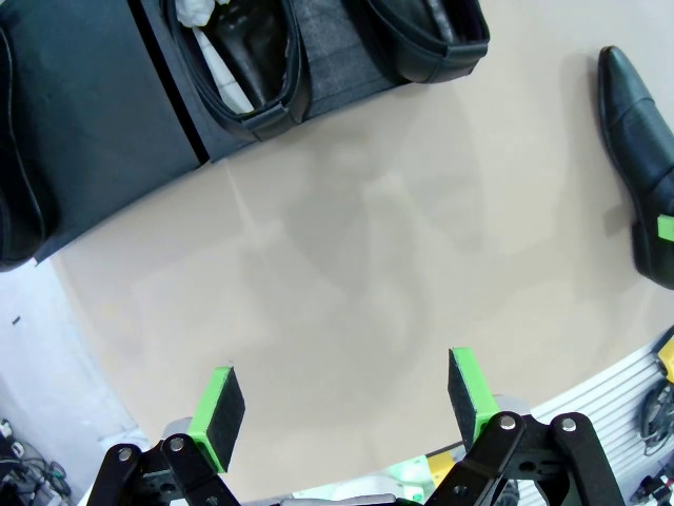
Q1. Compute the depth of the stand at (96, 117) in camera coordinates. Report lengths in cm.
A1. 25.6 cm

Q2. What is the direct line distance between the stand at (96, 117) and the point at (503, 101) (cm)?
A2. 37.2 cm

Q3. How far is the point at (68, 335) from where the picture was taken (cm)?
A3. 138.5 cm

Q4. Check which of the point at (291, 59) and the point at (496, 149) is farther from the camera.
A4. The point at (496, 149)

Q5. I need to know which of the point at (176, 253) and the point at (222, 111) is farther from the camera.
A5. The point at (176, 253)

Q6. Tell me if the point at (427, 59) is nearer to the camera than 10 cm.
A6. No

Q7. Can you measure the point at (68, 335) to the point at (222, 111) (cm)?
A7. 170.6 cm

